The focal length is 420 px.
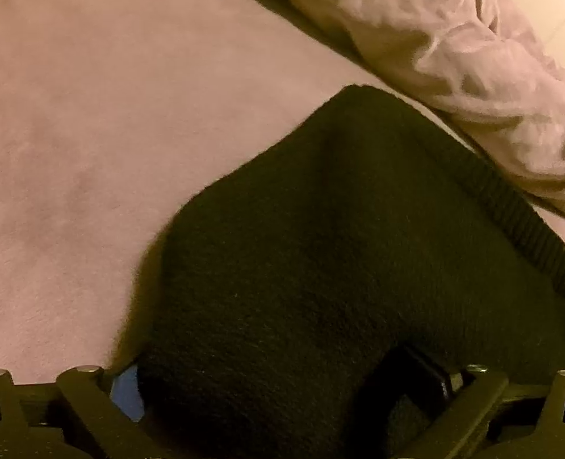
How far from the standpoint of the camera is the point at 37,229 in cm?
15.7

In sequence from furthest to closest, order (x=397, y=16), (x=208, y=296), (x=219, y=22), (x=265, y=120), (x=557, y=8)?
(x=557, y=8)
(x=397, y=16)
(x=219, y=22)
(x=265, y=120)
(x=208, y=296)

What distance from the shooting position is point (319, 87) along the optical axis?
361 mm

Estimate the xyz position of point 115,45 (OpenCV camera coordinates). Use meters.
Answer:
(-0.117, -0.131, 0.263)

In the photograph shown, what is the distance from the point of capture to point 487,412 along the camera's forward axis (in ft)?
0.248

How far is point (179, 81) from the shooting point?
0.884 ft

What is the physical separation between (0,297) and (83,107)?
12.4cm

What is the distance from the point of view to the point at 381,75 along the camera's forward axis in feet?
1.510

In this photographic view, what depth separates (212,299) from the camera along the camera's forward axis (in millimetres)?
144

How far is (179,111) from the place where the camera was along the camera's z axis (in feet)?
0.819

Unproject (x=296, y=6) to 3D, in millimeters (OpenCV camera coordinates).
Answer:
(16, -267, 459)

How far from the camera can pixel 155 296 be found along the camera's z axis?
170 millimetres

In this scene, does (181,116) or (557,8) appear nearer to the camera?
(181,116)

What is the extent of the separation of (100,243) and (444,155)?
202mm

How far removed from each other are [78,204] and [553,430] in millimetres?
190

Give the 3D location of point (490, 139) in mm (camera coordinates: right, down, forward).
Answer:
(245, -108, 450)

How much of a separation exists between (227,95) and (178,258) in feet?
0.540

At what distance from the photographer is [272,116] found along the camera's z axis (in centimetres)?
29.5

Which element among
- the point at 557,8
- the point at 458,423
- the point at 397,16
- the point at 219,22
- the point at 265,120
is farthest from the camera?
the point at 557,8

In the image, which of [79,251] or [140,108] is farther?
[140,108]

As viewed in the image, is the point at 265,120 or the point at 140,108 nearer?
the point at 140,108

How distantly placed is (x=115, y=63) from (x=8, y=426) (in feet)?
0.810
